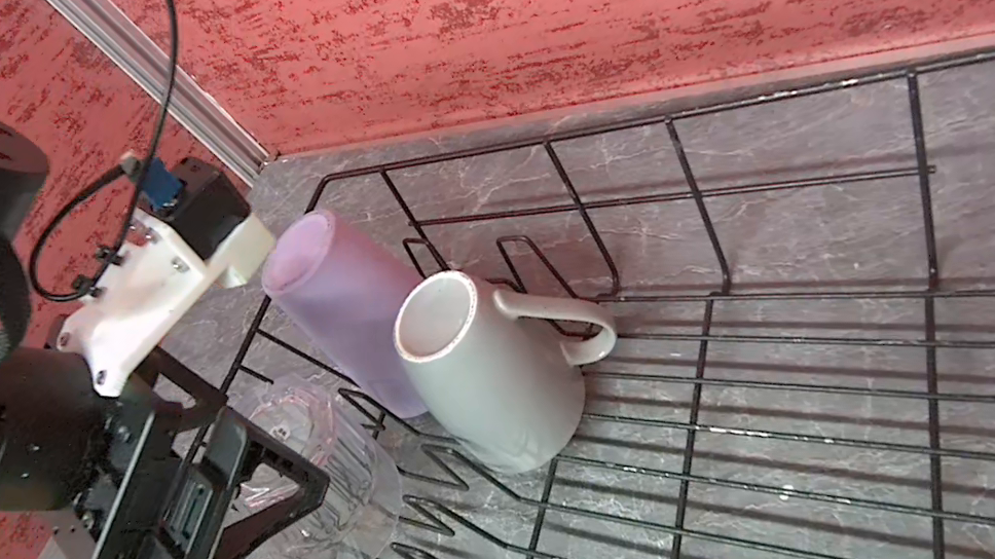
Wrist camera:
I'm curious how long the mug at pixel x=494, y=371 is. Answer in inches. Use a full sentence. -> End to end, the mug at pixel x=494, y=371 spans about 4.8in.
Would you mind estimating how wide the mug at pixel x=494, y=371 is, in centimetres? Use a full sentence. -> Width-wise, the mug at pixel x=494, y=371 comes in at 8.3cm.
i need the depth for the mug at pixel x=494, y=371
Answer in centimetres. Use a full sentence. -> Measured from the camera, the mug at pixel x=494, y=371 is 35.7cm away.
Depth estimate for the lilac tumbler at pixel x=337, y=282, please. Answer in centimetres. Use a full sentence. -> From where the picture was taken, the lilac tumbler at pixel x=337, y=282 is about 40.8cm away.
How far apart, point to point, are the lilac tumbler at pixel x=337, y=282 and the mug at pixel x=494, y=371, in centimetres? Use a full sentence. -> A string stretched from the lilac tumbler at pixel x=337, y=282 to the mug at pixel x=494, y=371 would measure 11.3cm.
